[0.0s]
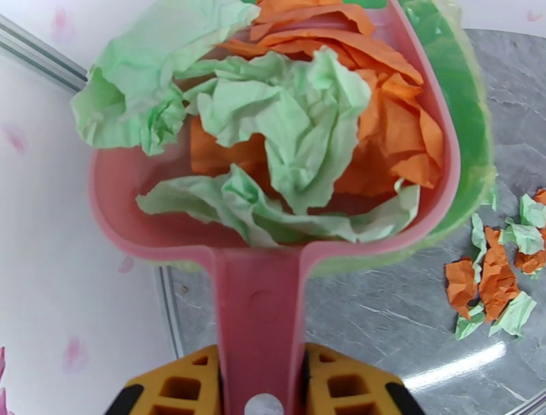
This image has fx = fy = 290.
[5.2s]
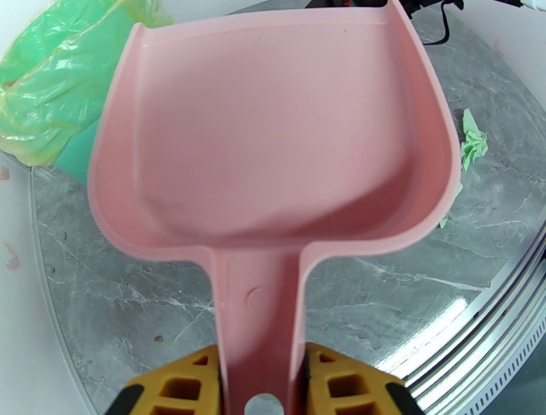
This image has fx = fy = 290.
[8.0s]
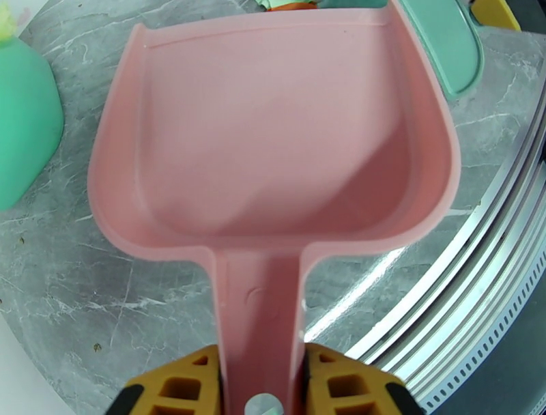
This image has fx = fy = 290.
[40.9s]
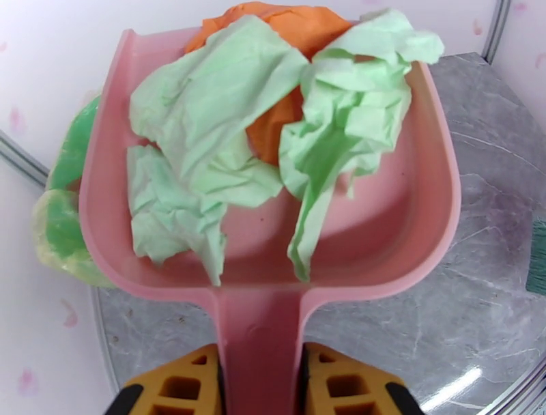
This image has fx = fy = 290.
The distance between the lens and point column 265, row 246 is 4.2 inches.
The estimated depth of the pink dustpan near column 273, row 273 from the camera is 4.1 inches.
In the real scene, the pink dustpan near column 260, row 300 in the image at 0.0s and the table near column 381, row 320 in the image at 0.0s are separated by 13.1 inches, point to point.
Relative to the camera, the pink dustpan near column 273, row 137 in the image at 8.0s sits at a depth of 4.7 inches.
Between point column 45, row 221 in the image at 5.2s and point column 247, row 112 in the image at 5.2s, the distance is 18.9 inches.
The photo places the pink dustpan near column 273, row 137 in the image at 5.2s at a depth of 4.7 inches.
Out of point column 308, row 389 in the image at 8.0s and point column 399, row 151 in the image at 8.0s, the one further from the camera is point column 399, row 151 in the image at 8.0s.
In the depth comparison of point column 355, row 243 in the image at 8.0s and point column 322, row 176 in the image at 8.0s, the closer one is point column 355, row 243 in the image at 8.0s.
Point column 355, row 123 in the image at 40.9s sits 3.6 inches from the camera.
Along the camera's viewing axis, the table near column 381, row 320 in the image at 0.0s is 13.4 inches out.
